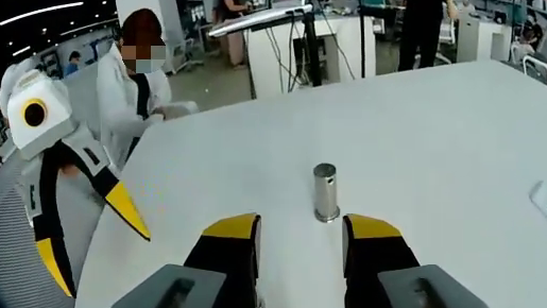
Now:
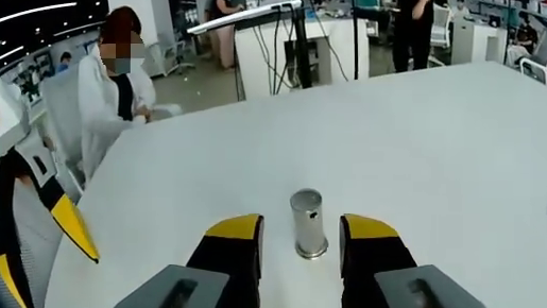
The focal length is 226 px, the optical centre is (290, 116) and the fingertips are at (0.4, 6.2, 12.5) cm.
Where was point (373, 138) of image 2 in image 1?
[376, 130]
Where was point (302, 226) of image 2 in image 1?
[320, 191]
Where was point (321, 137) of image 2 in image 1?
[331, 130]
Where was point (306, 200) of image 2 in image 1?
[324, 170]
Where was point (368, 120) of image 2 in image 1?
[372, 115]
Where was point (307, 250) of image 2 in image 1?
[323, 214]
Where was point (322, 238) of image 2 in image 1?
[335, 206]
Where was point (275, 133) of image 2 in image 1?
[291, 127]
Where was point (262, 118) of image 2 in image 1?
[276, 115]
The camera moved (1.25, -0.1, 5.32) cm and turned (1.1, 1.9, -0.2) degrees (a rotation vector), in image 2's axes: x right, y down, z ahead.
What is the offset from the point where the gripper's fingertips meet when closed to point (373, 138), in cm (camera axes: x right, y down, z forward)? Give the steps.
In image 1: (376, 130)
Lens distortion: small
Corrected for the turn = (376, 130) rotated by (-1.1, -1.9, 0.2) degrees = (368, 134)
Shift in x = 368 - 373 = -5 px, too small to triangulate
Depth by eye ≈ 28.4 cm
Right of the camera ≈ 10.9 cm
Down from the camera ≈ 3.0 cm
Offset = (right, down, depth) - fingertips = (10.9, 3.0, 28.4) - (0.4, 6.2, 12.5) = (10.5, -3.2, 15.9) cm
If I closed now, would that point be between the fingertips? no
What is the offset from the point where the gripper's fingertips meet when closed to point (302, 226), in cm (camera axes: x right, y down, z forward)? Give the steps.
In image 1: (320, 191)
Lens distortion: too large to triangulate
Depth by eye ≈ 13.2 cm
Right of the camera ≈ 0.7 cm
Down from the camera ≈ 7.1 cm
Offset = (right, down, depth) - fingertips = (0.7, 7.1, 13.2) - (0.4, 6.2, 12.5) = (0.3, 0.9, 0.7) cm
If I closed now, would that point be between the fingertips? maybe
